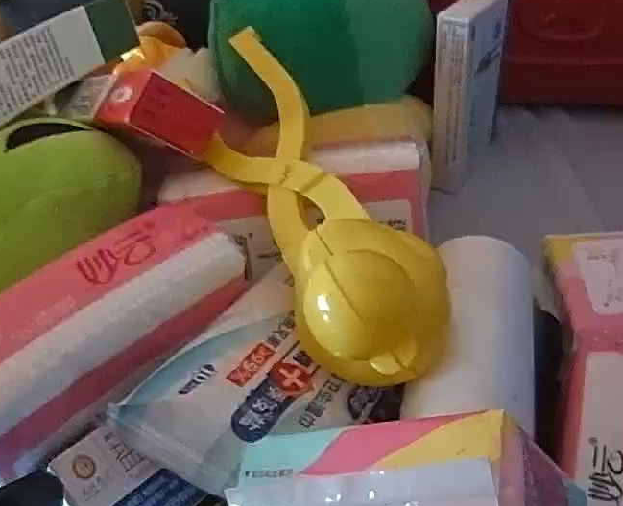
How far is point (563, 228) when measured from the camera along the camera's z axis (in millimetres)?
313

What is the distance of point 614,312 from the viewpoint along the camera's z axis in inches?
8.42

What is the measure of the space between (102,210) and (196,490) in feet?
0.38

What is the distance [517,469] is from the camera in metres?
0.12

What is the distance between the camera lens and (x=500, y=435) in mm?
120

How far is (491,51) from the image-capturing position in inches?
12.51

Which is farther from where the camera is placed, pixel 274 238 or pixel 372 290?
pixel 274 238

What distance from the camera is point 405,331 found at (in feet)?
0.55

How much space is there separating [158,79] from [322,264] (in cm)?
10.0

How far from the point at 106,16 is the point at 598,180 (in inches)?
11.57

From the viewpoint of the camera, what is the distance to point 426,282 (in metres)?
0.17

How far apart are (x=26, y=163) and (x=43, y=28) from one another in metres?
0.07

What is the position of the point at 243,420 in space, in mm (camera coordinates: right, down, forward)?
(-22, 50, 177)

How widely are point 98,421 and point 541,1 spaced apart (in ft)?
1.11

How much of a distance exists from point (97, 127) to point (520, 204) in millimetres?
231

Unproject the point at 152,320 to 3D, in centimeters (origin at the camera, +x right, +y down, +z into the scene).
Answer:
(-5.2, 2.0, 18.9)

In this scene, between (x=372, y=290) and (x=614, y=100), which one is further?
(x=614, y=100)

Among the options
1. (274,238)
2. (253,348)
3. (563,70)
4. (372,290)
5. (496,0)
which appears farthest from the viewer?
(563,70)

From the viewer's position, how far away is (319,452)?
0.14 meters

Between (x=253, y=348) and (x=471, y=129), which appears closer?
(x=253, y=348)

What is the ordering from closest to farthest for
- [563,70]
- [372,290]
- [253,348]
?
1. [372,290]
2. [253,348]
3. [563,70]

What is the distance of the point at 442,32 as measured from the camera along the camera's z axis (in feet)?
0.93

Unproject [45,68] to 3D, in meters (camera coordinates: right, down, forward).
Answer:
(-0.120, -0.089, 0.242)
